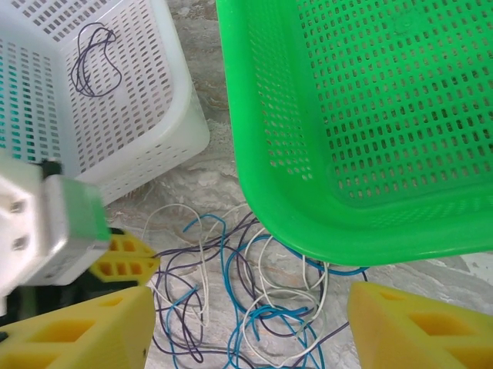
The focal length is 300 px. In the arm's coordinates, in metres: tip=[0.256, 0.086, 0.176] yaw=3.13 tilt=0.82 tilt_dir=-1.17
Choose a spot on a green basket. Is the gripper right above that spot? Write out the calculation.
Green basket: pixel (362, 98)
Going straight down, the gripper lands at: (333, 283)
Offset right in the picture ~ 0.040 m
Offset up in the picture ~ 0.150 m
Picture right, in the arm's axes = (cos(yaw), sin(yaw)) = (cos(3.13), sin(3.13)) = (-1.000, 0.012)
Picture up, in the arm's axes = (-sin(yaw), cos(yaw)) = (-0.012, -1.000)
Move = offset right * picture right + offset up * picture up = 0.040 * (-1.000, 0.012) + 0.150 * (-0.012, -1.000) = (-0.042, -0.150) m
Goal = tip + move = (0.256, 0.086) + (-0.042, -0.150) = (0.214, -0.064) m
Length of the move = sqrt((-0.042)**2 + (-0.150)**2) = 0.156 m
Lined up (within 0.02 m)? 0.156 >= 0.02, so no
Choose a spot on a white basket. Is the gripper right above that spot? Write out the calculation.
White basket: pixel (117, 140)
Going straight down, the gripper lands at: (333, 283)
Offset right in the picture ~ -0.233 m
Offset up in the picture ~ 0.166 m
Picture right, in the arm's axes = (cos(yaw), sin(yaw)) = (cos(3.13), sin(3.13)) = (-1.000, 0.012)
Picture up, in the arm's axes = (-sin(yaw), cos(yaw)) = (-0.012, -1.000)
Move = offset right * picture right + offset up * picture up = -0.233 * (-1.000, 0.012) + 0.166 * (-0.012, -1.000) = (0.231, -0.169) m
Goal = tip + move = (0.256, 0.086) + (0.231, -0.169) = (0.487, -0.083) m
Length of the move = sqrt(0.231**2 + (-0.169)**2) = 0.286 m
Lined up (within 0.02 m)? 0.286 >= 0.02, so no
